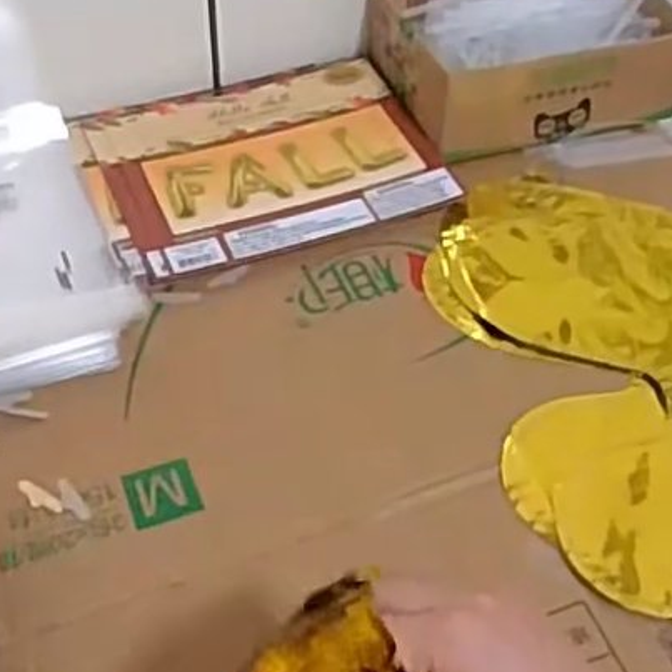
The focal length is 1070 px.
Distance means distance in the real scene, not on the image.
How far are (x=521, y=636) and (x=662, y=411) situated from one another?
0.639 ft

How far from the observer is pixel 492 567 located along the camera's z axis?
502 millimetres

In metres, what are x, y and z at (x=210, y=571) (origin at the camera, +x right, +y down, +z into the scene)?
(-0.058, 0.108, 0.499)

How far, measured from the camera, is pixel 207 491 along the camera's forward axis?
52.8 cm

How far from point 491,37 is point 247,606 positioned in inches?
16.09

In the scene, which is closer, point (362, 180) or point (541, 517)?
point (541, 517)

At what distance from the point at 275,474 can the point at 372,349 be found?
3.80 inches

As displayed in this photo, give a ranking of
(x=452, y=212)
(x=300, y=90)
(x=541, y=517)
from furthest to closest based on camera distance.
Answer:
1. (x=300, y=90)
2. (x=452, y=212)
3. (x=541, y=517)

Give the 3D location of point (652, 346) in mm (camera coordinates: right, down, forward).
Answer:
(173, 5, 585)

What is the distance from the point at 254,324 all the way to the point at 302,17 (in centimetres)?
25.7

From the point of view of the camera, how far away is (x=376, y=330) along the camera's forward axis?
0.60 meters

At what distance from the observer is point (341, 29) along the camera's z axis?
0.76 m

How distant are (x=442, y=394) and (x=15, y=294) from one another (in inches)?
9.36

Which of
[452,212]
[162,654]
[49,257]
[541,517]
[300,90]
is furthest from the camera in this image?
[300,90]

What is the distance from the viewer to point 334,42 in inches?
29.76

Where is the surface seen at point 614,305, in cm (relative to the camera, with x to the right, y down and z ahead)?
(15.8, -1.7, 60.6)

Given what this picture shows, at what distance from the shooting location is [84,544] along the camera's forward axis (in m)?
0.50

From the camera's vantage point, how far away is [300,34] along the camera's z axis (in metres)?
0.74

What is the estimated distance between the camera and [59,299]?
0.58 metres

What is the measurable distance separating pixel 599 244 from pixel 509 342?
10.3 centimetres

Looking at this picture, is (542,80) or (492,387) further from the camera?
(542,80)

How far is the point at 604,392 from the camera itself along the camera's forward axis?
22.42 inches
